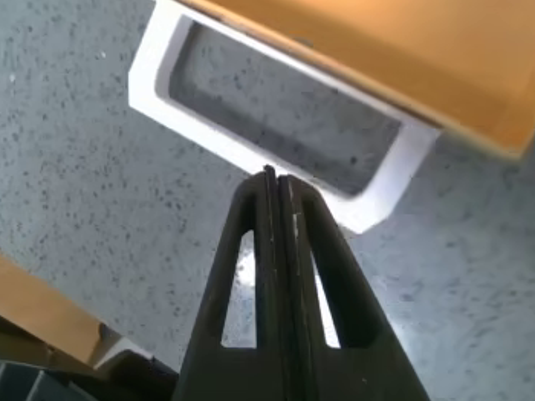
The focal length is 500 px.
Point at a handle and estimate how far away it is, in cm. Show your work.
Pixel: (359, 210)
Opposite edges: (141, 43), (405, 186)
Apparent span = √((405 − 141)² + (186 − 43)²) = 300 px
True span ≈ 14.5 cm
Distance = focal length × true span ÷ apparent span = 500 × 14.5 ÷ 300 = 24.2 cm
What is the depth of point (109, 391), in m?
0.397
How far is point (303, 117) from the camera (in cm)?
26.1
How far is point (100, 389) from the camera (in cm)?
39.1
